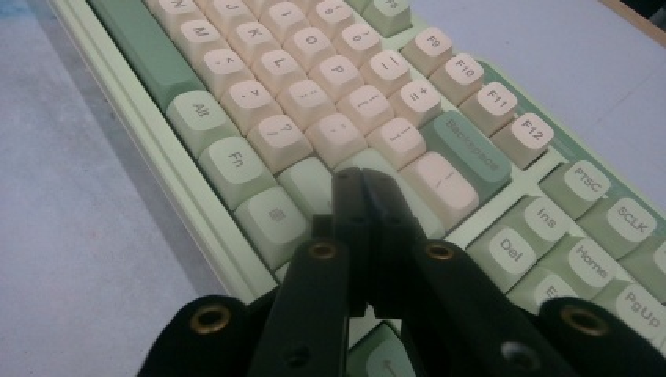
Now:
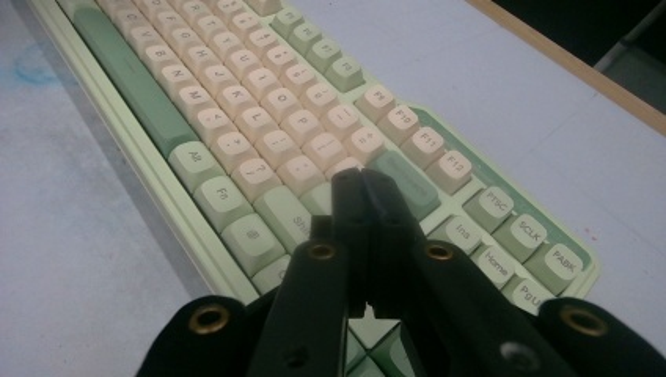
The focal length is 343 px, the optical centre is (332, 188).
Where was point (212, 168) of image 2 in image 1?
[223, 126]
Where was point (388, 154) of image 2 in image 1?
[448, 115]
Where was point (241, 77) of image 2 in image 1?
[259, 12]
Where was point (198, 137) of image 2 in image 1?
[205, 85]
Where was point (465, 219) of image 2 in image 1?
[547, 201]
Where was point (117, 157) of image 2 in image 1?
[104, 111]
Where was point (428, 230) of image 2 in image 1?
[497, 213]
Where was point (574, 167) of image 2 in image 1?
[649, 141]
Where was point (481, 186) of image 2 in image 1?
[560, 159]
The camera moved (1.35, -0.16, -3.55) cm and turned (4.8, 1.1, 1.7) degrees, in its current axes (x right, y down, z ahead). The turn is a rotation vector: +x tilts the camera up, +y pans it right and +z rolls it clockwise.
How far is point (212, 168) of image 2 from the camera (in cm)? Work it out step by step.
Match in image 1: (223, 126)
Lens distortion: small
With the camera's turn undone = (223, 126) rotated by (-4.8, -1.1, -1.7) degrees = (216, 158)
Parallax in y = 158 − 168 = -10 px
Pixels from centre = 158 − 188 = -30 px
Depth = (focal length × move down − pixels from centre × move ahead) ÷ parallax = (343 × (-0.16) − (-30) × (-3.55)) ÷ (-10) = (-54.88 − 106.5) ÷ (-10) = -161.38 ÷ (-10) = 16.1 cm
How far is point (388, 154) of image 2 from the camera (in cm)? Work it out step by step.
Match in image 1: (448, 115)
Lens distortion: small
With the camera's turn undone = (448, 115) rotated by (-4.8, -1.1, -1.7) degrees = (437, 142)
Parallax in x = 437 − 388 = 49 px
Pixels from centre = 437 − 332 = 105 px
Depth = (focal length × move right − pixels from centre × move ahead) ÷ parallax = (343 × 1.35 − 105 × (-3.55)) ÷ 49 = (463.05 − (-372.75)) ÷ 49 = 835.8 ÷ 49 = 17.1 cm
